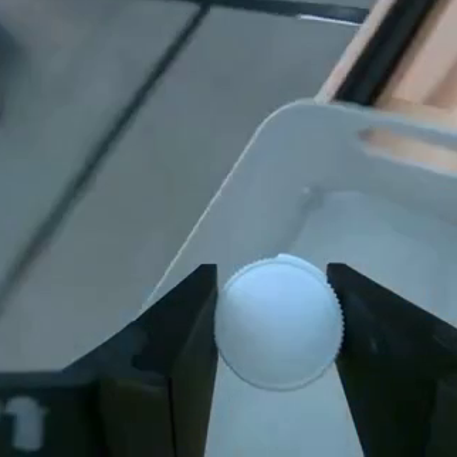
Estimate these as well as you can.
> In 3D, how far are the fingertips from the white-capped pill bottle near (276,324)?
2.2cm
